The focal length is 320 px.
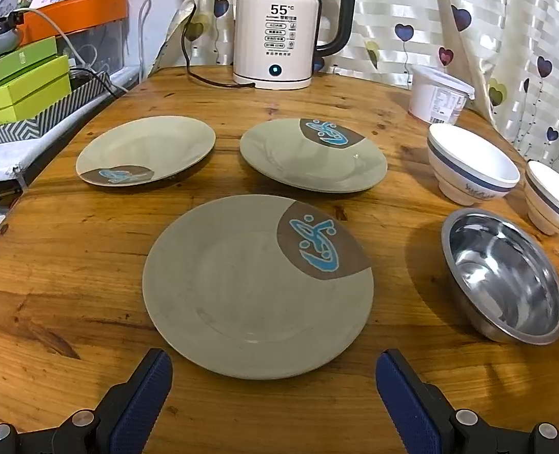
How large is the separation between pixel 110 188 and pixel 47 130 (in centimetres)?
26.1

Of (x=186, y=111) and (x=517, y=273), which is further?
(x=186, y=111)

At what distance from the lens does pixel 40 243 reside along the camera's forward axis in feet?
0.711

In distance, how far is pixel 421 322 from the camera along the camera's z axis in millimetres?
194

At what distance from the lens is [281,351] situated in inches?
6.44

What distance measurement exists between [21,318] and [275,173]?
241mm

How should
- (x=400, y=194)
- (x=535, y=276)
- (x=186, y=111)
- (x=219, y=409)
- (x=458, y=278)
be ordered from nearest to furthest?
(x=219, y=409)
(x=458, y=278)
(x=535, y=276)
(x=400, y=194)
(x=186, y=111)

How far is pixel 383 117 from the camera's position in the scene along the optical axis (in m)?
0.465

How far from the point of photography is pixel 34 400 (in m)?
0.125

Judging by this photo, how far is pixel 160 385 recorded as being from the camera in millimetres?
91

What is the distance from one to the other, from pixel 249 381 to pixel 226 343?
2.5cm

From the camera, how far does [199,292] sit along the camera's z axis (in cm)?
19.2

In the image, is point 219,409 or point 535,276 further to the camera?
point 535,276

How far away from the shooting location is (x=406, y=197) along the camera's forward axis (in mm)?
300

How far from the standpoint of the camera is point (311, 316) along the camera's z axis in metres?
0.186

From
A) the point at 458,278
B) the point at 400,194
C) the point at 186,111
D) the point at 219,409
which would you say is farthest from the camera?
the point at 186,111

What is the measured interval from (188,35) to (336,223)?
0.658 m

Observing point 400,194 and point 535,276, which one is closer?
point 535,276

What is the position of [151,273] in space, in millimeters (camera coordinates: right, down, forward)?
(-82, 28, 188)

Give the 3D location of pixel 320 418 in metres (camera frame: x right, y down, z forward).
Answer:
(0.022, 0.100, 0.143)

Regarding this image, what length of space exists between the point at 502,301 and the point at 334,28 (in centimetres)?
58.8

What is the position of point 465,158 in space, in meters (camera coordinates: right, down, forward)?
(0.214, -0.086, 0.315)

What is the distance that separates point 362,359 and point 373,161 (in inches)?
8.32
